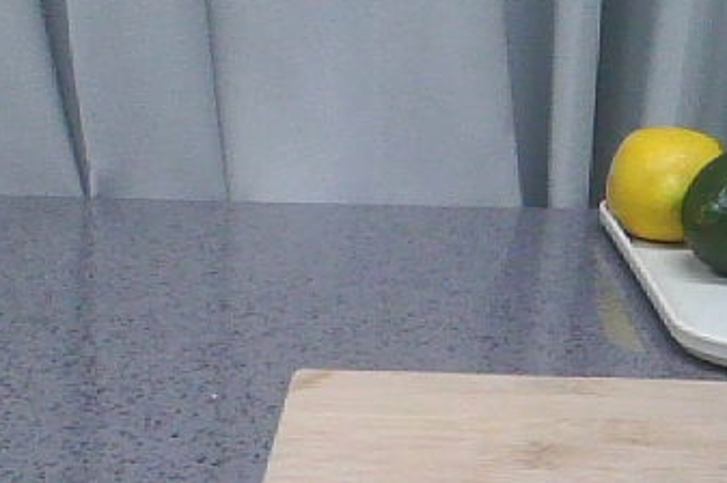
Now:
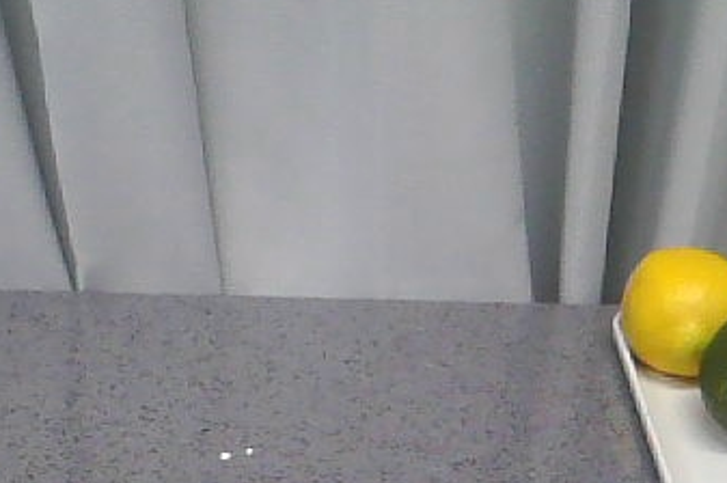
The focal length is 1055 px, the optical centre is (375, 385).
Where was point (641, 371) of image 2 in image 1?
[630, 240]
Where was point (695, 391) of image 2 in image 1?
[684, 250]
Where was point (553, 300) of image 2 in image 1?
[542, 205]
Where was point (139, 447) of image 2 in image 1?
[151, 284]
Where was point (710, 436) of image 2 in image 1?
[697, 276]
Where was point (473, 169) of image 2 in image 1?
[464, 73]
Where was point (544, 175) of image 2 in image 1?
[531, 84]
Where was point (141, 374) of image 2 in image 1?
[152, 245]
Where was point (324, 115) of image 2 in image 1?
[324, 20]
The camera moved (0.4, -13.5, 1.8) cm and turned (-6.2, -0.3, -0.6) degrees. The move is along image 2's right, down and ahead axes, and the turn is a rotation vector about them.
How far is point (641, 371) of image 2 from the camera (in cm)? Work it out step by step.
Match in image 1: (630, 240)
Lens distortion: small
Without the rotation = (630, 240) rotated by (6.2, 0.3, 0.6) degrees = (643, 124)
Disparity in y = 124 - 371 = -247 px
Pixels from centre = 124 - 385 = -261 px
Depth = (focal length * move down - pixels from centre * move ahead) / disparity = (1055 * (-13.5) - (-261) * 1.8) / (-247) = (-14242.5 - (-469.8)) / (-247) = -13772.7 / (-247) = 55.8 cm
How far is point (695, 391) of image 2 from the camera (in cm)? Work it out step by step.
Match in image 1: (684, 250)
Lens distortion: small
Without the rotation = (684, 250) rotated by (6.2, 0.3, 0.6) degrees = (698, 135)
Disparity in y = 135 - 391 = -256 px
Pixels from centre = 135 - 385 = -250 px
Depth = (focal length * move down - pixels from centre * move ahead) / disparity = (1055 * (-13.5) - (-250) * 1.8) / (-256) = (-14242.5 - (-450)) / (-256) = -13792.5 / (-256) = 53.9 cm
